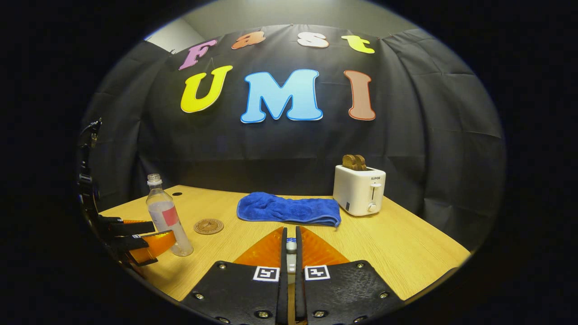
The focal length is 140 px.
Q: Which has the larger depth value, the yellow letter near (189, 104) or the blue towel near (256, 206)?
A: yellow letter
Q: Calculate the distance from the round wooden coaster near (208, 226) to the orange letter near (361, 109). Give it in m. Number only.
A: 0.808
